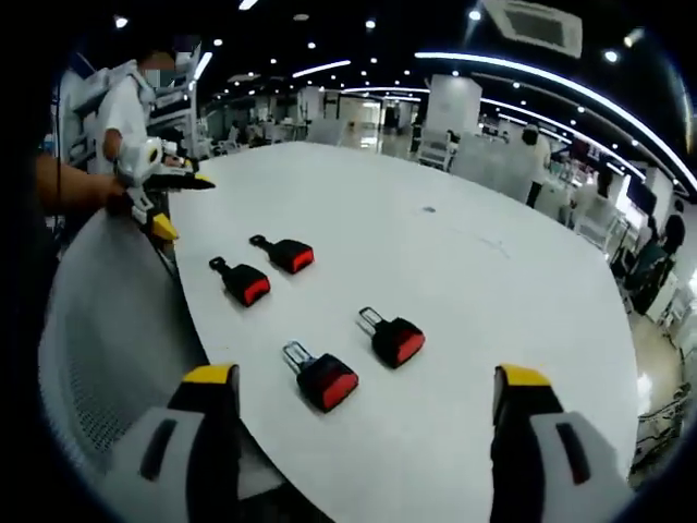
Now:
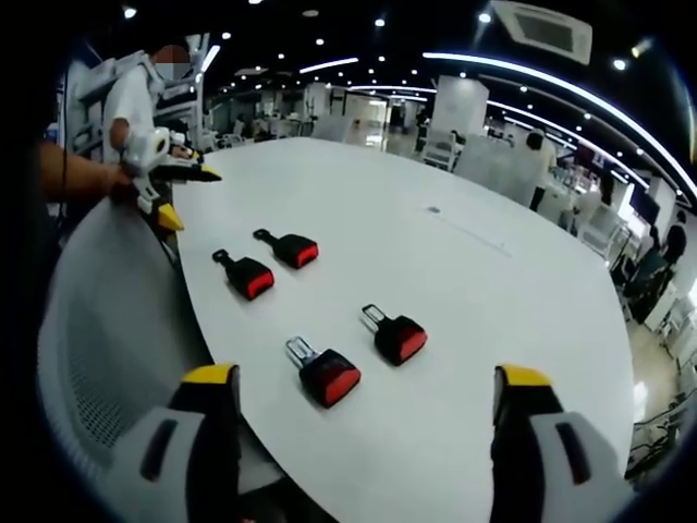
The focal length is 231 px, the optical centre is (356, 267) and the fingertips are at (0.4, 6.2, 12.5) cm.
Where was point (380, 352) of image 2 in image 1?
[378, 355]
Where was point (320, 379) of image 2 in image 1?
[318, 384]
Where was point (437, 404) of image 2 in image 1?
[433, 407]
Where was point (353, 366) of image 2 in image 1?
[350, 370]
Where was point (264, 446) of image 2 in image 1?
[263, 451]
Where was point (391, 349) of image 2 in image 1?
[389, 351]
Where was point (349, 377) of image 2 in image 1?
[346, 381]
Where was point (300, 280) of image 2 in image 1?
[296, 285]
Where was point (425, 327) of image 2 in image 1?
[422, 329]
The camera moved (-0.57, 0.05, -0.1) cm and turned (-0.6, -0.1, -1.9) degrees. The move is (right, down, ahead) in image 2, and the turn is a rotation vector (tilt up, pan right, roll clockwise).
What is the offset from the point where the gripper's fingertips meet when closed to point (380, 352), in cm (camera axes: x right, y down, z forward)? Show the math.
Same point in image 1: (378, 355)
Lens distortion: small
With the camera's turn undone = (378, 355) rotated by (0.6, 0.1, 1.9) degrees = (375, 353)
Parallax in x = 375 - 380 = -5 px, too small to triangulate
Depth ~ 25.7 cm
Right of the camera ~ 2.9 cm
Down from the camera ~ 10.0 cm
Offset = (right, down, depth) - fingertips = (2.9, 10.0, 25.7) - (0.4, 6.2, 12.5) = (2.5, 3.8, 13.2) cm
Between the fingers? no
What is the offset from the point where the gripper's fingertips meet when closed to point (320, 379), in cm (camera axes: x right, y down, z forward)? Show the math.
Same point in image 1: (318, 384)
Lens distortion: small
With the camera's turn undone = (318, 384) rotated by (0.6, 0.1, 1.9) degrees = (315, 380)
Parallax in x = 315 - 320 = -5 px, too small to triangulate
Depth ~ 19.8 cm
Right of the camera ~ -3.4 cm
Down from the camera ~ 10.6 cm
Offset = (right, down, depth) - fingertips = (-3.4, 10.6, 19.8) - (0.4, 6.2, 12.5) = (-3.8, 4.4, 7.3) cm
Between the fingers? no
